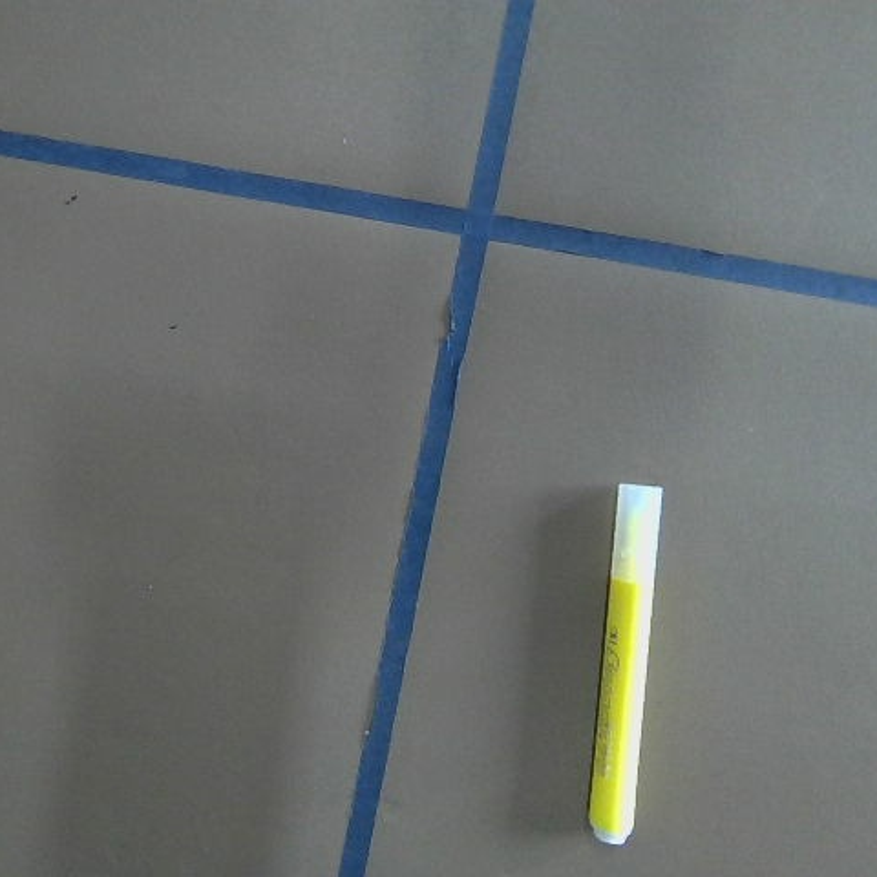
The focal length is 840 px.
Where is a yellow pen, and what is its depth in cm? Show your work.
Location: (622, 667)
Opposite edges: (608, 842), (639, 485)
Span in the image = √((639 - 608)² + (842 - 485)²) = 358 px
Real span ≈ 13.6 cm
Depth = focal length · real span / span in the image = 840 · 13.6 / 358 = 31.9 cm
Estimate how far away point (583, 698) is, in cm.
32.6
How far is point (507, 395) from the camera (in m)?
0.326
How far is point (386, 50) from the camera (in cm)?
32.9
